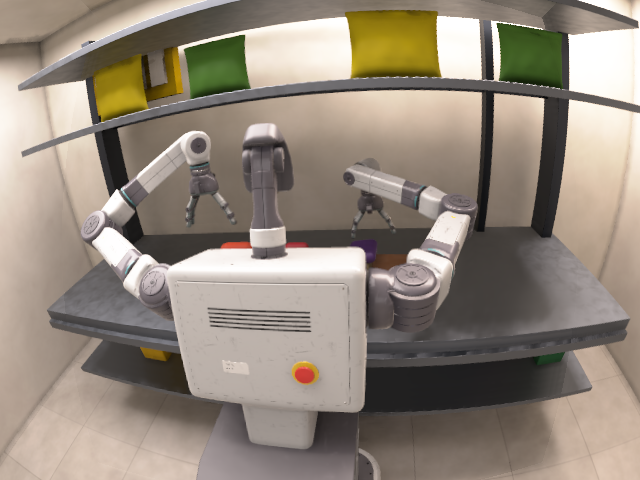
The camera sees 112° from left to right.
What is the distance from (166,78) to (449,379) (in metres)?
1.774

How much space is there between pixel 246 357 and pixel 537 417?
1.582 meters

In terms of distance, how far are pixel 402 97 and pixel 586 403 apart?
1888 millimetres

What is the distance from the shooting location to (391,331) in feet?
3.158

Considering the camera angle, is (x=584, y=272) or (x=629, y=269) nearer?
(x=584, y=272)

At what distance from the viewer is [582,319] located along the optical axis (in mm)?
850

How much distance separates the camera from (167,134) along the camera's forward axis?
1617 millimetres

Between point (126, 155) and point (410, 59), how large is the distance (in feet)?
5.416

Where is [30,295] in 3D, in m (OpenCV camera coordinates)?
(-1.869, 0.358, 1.520)

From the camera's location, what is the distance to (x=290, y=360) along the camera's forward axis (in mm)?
523

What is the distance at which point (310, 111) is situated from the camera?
58.62 inches

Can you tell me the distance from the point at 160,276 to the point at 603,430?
2.036 metres

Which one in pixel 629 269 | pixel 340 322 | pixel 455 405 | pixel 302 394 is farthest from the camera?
pixel 629 269

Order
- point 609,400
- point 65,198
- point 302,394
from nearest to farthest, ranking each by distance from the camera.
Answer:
point 302,394
point 609,400
point 65,198

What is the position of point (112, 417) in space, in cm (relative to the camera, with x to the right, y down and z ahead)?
(-119.3, 102.0, 143.3)

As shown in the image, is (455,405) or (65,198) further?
(65,198)

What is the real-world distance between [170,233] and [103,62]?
1.110 meters

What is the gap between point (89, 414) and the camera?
4.679 ft

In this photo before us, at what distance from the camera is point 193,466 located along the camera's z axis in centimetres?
121.7

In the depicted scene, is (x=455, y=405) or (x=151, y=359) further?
(x=151, y=359)

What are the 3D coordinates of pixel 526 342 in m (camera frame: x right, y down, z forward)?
(0.660, 0.328, 0.872)

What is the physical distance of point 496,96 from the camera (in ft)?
4.343

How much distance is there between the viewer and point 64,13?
1153 mm
